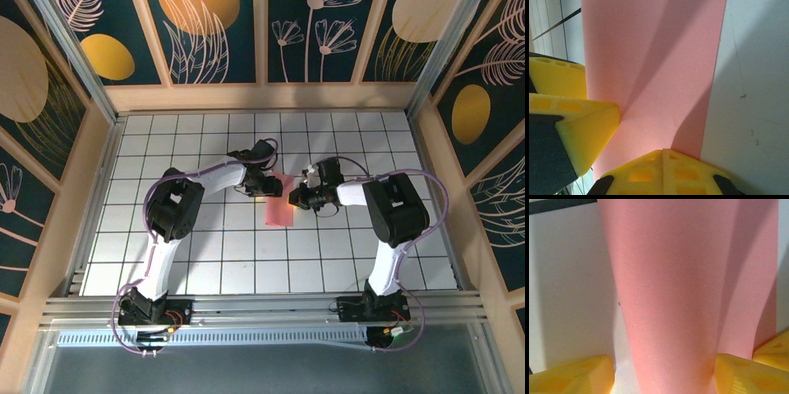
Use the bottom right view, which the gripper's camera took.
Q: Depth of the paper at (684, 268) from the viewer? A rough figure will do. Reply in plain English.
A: The estimated depth of the paper at (684, 268) from the camera is 9 centimeters.
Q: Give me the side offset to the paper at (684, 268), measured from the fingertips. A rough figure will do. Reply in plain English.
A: The lateral move that lines the hand up with the paper at (684, 268) is 1 centimeter right.
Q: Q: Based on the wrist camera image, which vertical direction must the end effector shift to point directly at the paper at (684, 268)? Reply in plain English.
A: Seen from the hand camera, aiming at the paper at (684, 268) calls for a shift up.
